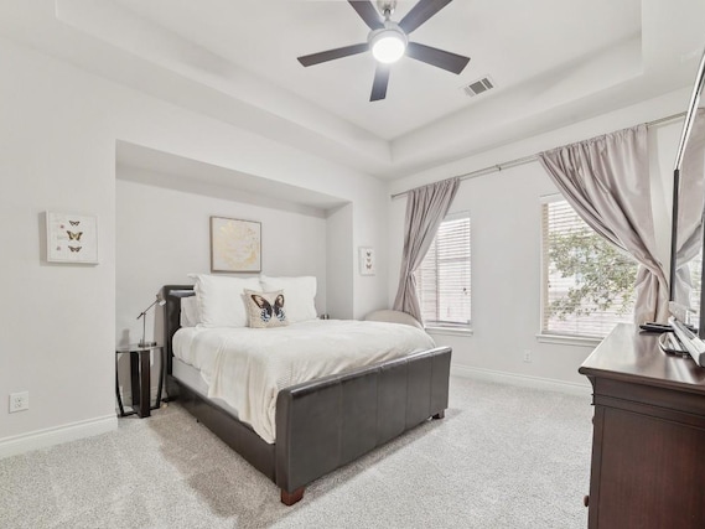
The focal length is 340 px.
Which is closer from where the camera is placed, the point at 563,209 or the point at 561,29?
the point at 561,29

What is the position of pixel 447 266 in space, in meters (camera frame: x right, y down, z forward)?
(1.20, 0.03, 4.27)

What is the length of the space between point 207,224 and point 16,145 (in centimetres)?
162

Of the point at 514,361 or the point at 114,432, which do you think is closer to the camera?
the point at 114,432

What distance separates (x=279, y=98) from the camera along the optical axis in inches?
126

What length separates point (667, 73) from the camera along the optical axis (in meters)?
2.53

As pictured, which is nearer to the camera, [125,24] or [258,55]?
[125,24]

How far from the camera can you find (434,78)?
3081 mm

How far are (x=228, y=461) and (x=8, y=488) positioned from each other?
1111 millimetres

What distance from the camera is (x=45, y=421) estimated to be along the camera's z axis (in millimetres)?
2338

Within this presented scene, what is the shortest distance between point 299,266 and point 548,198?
3.01 metres

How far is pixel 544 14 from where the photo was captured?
2.36m

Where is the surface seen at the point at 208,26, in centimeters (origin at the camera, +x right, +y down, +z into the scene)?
(-103, -171, 247)

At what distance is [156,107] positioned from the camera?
2844mm

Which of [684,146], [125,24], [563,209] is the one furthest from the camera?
[563,209]

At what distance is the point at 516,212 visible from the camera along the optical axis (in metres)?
3.63

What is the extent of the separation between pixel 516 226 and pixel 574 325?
44.3 inches

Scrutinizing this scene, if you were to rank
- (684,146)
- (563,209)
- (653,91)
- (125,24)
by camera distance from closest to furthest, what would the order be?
1. (684,146)
2. (125,24)
3. (653,91)
4. (563,209)

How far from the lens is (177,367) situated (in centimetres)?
305

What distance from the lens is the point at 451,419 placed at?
2.73 metres

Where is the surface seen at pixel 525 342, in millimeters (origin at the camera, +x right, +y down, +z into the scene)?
(1803, 810, 3539)

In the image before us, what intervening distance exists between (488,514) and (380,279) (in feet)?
11.1

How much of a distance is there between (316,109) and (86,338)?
283 cm
